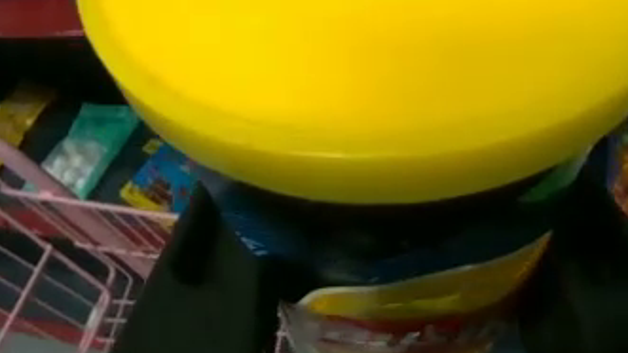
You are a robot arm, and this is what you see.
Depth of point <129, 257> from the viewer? 0.707 meters or so.
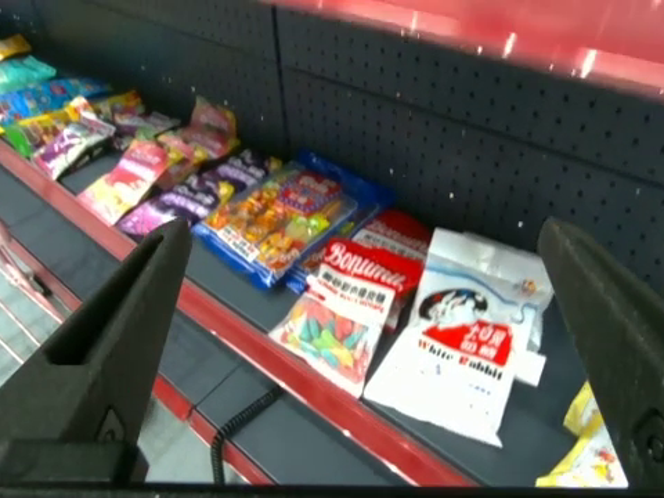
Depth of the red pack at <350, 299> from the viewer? 0.521 meters or so.
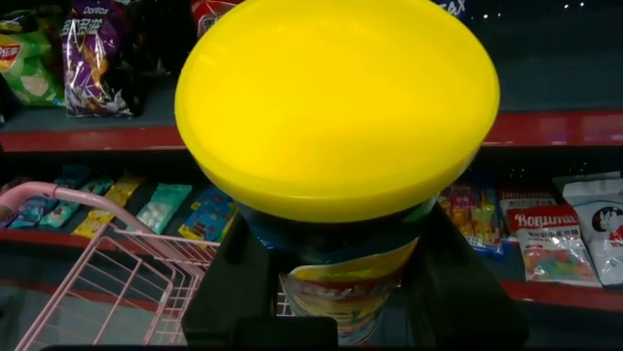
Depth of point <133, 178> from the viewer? 1.079 meters or so.
